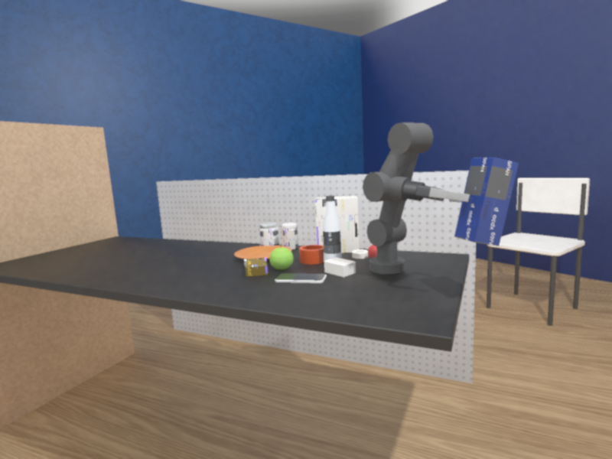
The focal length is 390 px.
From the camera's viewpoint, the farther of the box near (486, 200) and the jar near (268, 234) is the jar.
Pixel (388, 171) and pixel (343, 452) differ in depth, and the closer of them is pixel (388, 171).
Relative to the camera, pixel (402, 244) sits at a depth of 1.79 meters.
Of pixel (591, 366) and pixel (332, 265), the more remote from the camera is pixel (591, 366).
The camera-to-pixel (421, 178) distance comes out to 1.70 meters.
